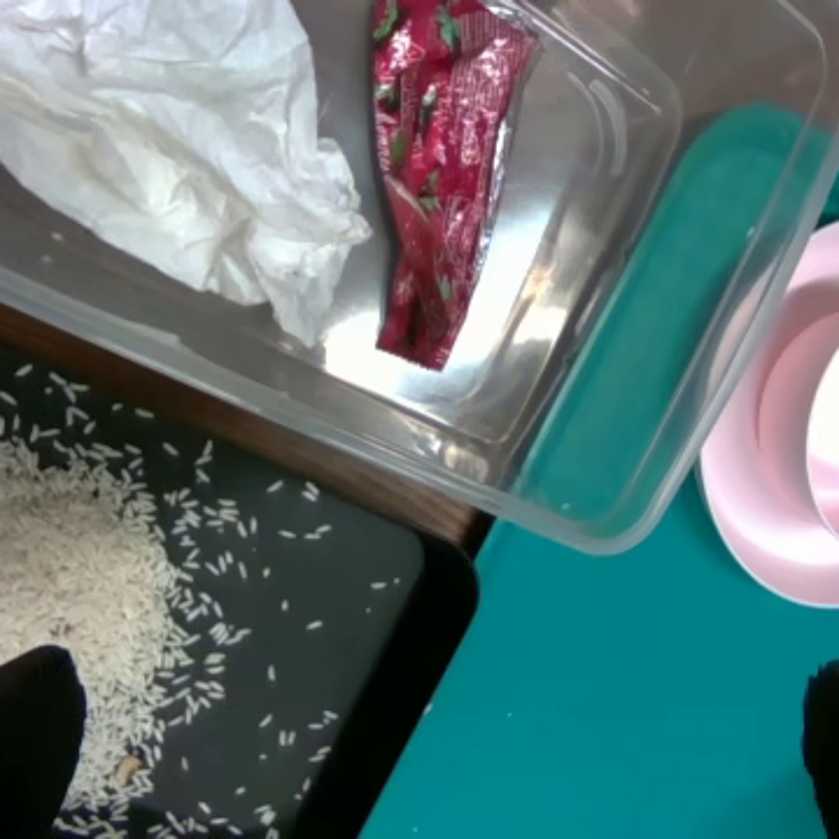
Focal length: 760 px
Input: I wonder which is closer to the gripper fingertips, the red wrapper or the teal tray at x=614, y=723. Format: JSON
Output: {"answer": "red wrapper"}
Input: Align with the black tray at x=360, y=667: left or right? Format: JSON
Output: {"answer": "left"}
Input: Say the move that gets the fingers lined up with the white tissue at x=136, y=101. (in centimetres) Format: JSON Use signs: + is right and up.
Output: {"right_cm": -9.7, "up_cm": 5.9}
Input: How far ahead of your fingertips is the black tray at x=360, y=667, counting only the way the gripper faces? (in centimetres) Format: JSON
Output: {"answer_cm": 17.3}
